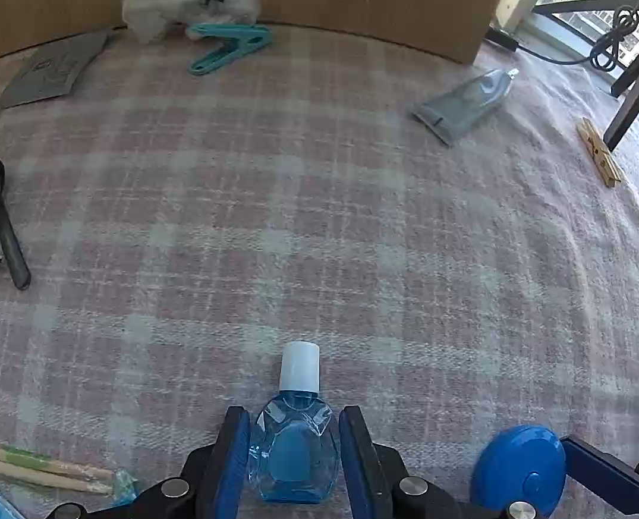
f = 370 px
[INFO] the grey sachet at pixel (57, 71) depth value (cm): 16.9
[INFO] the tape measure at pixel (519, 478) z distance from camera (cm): 10.8
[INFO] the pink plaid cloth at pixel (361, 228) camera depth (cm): 15.3
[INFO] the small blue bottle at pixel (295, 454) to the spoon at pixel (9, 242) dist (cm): 15.3
